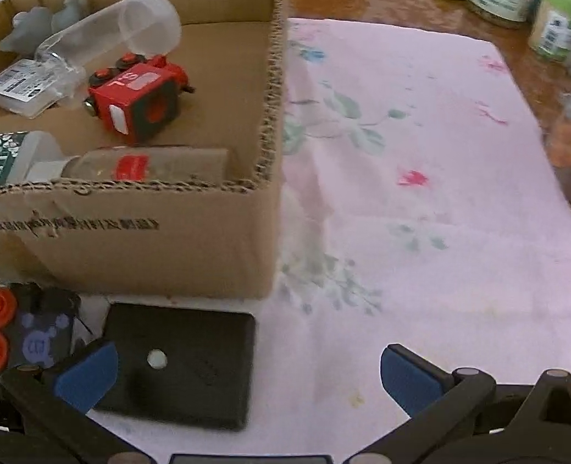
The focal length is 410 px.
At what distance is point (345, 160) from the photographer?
0.230 m

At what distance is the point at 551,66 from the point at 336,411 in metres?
0.380

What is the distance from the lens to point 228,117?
0.227m

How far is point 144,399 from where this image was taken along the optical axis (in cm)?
14.7

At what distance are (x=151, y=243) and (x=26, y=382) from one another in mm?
71

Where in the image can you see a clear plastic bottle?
(121,26)

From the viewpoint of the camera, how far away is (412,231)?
0.668 ft

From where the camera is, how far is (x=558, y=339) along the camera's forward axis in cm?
17.0

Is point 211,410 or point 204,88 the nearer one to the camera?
point 211,410

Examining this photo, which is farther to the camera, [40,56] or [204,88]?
[204,88]

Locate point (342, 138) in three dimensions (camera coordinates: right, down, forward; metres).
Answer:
(0.035, -0.056, 0.240)

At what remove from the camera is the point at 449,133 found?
24.7cm

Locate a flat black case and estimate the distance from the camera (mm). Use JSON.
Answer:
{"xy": [187, 361], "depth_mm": 157}

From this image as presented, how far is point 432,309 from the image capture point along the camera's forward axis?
0.180 m

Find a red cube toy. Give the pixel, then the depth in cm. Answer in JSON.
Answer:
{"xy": [134, 98], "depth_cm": 18.7}

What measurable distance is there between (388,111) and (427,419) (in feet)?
0.731

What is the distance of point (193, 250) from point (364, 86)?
191 mm

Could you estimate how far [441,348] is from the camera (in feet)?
0.555

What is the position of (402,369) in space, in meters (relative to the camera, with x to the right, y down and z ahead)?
(0.036, 0.041, 0.116)

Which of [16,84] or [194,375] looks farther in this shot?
[16,84]
